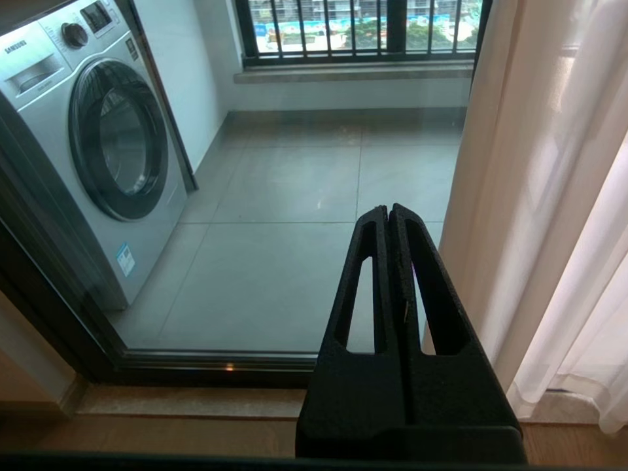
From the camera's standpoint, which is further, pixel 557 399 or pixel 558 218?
pixel 557 399

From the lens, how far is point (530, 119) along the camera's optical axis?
1.516 feet

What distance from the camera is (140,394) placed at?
103.2 cm

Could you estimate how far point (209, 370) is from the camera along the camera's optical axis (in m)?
1.026

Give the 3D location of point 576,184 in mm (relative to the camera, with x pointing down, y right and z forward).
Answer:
(-65, 338, 506)

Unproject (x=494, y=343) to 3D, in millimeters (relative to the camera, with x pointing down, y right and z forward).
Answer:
(191, 317, 706)

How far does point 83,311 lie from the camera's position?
3.266 feet

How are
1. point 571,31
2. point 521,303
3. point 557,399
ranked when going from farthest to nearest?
point 557,399, point 521,303, point 571,31

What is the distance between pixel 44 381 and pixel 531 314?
1.018m

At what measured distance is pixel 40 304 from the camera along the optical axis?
908mm

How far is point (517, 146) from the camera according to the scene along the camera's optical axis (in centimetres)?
48.3

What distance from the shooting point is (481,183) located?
527 millimetres

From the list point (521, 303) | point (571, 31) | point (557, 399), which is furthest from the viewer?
point (557, 399)

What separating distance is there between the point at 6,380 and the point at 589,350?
4.018ft

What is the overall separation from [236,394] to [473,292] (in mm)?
618

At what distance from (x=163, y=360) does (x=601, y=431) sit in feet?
3.337

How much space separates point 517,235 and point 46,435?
3.547 feet

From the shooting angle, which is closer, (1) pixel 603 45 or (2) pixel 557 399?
(1) pixel 603 45

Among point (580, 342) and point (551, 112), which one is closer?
point (551, 112)

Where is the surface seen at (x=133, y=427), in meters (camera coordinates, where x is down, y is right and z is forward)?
(0.432, -0.402, 0.971)

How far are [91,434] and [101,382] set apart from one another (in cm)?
13.4

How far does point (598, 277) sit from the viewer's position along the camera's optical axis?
625 mm

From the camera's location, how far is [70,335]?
0.977 m
